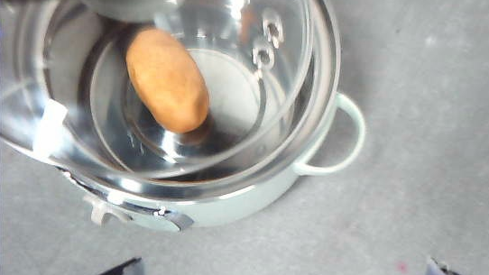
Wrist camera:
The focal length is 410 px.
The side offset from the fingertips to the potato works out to 100mm to the left.
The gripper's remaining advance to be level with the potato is 219mm.
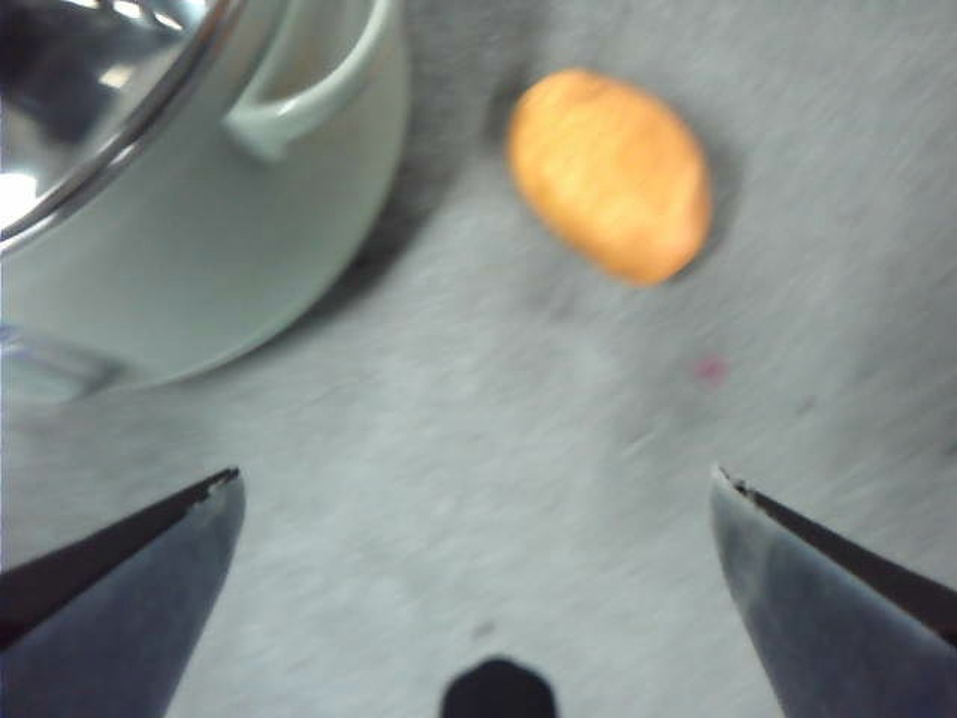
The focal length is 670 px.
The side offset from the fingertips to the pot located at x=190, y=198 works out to 89mm to the left.
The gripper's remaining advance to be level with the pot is 90mm.
